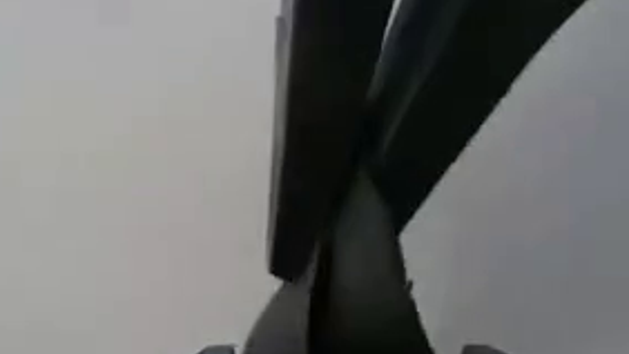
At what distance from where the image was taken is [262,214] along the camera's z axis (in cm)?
21.1

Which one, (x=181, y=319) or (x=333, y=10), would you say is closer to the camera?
(x=333, y=10)

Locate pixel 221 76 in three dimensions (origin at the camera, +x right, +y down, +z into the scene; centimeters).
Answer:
(-3.1, -3.2, 23.9)

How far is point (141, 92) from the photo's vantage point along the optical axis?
0.787 feet

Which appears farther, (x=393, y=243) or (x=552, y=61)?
(x=552, y=61)

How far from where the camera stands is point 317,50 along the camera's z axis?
8.2 cm

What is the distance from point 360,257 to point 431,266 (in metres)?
0.113

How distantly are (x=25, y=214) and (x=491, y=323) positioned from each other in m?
0.142

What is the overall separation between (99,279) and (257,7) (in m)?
0.108

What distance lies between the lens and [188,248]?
208 mm

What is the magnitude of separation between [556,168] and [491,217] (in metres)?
0.024

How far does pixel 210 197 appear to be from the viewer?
217 mm

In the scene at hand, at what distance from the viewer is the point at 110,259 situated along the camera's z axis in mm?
209

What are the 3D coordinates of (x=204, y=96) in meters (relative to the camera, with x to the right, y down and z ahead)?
(-0.036, -0.025, 0.236)

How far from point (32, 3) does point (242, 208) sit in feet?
0.401

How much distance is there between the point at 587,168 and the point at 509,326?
0.053 m

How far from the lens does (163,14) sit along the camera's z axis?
0.257 metres

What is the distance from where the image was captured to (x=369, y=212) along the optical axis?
89mm

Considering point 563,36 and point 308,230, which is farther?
point 563,36

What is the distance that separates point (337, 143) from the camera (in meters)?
0.087

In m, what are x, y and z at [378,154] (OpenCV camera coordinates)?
(0.008, -0.003, 0.089)

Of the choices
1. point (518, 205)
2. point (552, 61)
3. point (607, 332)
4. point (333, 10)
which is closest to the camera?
point (333, 10)

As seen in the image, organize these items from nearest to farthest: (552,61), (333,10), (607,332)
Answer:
1. (333,10)
2. (607,332)
3. (552,61)
